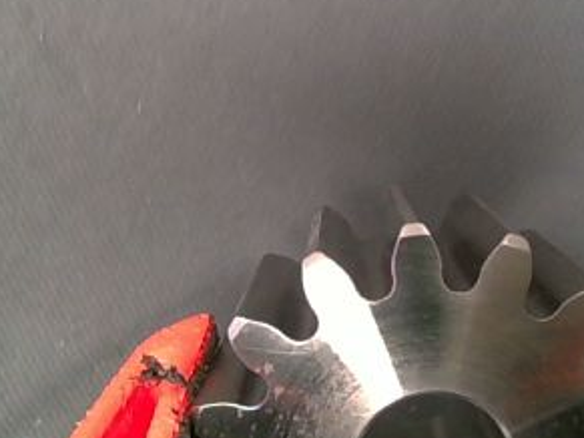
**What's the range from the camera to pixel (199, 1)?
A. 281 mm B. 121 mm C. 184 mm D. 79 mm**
B.

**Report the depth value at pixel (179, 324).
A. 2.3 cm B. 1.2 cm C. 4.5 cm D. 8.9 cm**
D.

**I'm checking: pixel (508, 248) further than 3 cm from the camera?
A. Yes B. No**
A.

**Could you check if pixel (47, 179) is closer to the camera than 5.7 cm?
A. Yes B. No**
B.

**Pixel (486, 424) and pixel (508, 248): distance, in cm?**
1.8 cm

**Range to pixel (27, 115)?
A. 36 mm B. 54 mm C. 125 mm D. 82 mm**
C.

